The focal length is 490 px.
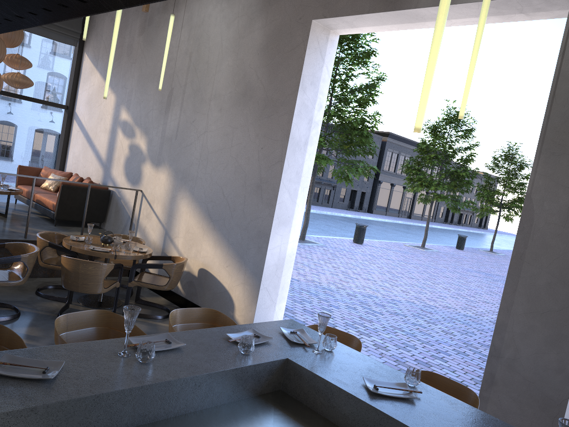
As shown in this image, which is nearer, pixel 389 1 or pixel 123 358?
pixel 123 358

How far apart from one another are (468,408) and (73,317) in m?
2.23

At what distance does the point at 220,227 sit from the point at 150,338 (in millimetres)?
3834

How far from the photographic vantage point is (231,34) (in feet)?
21.3

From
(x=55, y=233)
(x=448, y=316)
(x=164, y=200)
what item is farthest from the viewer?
(x=448, y=316)

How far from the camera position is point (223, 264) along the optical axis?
6250mm

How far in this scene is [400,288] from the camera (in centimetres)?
1174

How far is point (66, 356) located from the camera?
2.18 m

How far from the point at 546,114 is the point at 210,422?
128 inches

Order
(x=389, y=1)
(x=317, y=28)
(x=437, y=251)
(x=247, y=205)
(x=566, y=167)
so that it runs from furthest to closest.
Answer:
(x=437, y=251) > (x=247, y=205) > (x=317, y=28) > (x=389, y=1) > (x=566, y=167)

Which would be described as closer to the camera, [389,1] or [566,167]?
[566,167]

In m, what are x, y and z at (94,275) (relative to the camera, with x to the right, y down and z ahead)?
(-2.06, 0.67, 5.35)

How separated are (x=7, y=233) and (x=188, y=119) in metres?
2.94

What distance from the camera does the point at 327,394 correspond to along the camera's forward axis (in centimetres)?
247

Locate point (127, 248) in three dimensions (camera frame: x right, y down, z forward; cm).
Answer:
(-198, 44, 621)

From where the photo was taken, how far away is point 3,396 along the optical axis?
177cm

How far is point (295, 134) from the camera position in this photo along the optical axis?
567 centimetres

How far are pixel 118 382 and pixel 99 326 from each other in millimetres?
1079

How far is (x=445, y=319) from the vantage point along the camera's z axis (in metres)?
9.39

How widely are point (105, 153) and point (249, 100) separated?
3.79m

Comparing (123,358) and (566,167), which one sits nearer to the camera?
(123,358)

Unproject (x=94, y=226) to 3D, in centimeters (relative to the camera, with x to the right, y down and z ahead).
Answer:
(-332, 23, 861)

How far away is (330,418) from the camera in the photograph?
244cm
